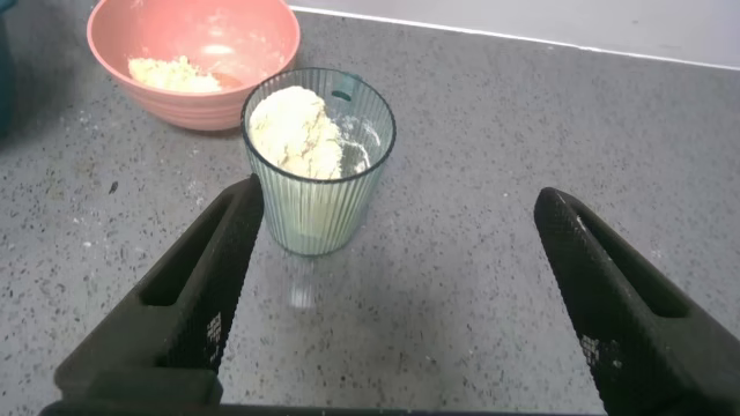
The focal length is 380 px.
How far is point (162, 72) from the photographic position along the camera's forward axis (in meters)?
0.313

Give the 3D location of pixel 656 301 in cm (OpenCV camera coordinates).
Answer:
(6.3, 2.0, 8.1)

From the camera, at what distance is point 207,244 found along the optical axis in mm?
91

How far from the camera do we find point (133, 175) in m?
0.288

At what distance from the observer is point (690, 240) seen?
1.149 ft

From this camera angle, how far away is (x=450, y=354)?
259 mm

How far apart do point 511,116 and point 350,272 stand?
0.825ft

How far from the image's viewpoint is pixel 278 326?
249 mm

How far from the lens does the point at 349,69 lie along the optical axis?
0.393 m

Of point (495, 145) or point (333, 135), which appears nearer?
point (333, 135)

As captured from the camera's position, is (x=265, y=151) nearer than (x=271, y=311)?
Yes

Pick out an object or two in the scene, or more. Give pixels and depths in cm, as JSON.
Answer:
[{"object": "bowl", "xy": [199, 112], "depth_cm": 26.1}, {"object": "cup", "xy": [315, 191], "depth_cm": 19.7}]

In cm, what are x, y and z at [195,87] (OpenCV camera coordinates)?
(-15.0, -11.0, 32.8)

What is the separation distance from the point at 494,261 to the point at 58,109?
1.244 feet

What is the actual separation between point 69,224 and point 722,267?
1.774 ft

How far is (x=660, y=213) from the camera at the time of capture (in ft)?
1.189

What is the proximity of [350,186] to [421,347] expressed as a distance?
130 mm

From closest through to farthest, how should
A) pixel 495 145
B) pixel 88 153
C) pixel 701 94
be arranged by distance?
pixel 88 153 → pixel 495 145 → pixel 701 94
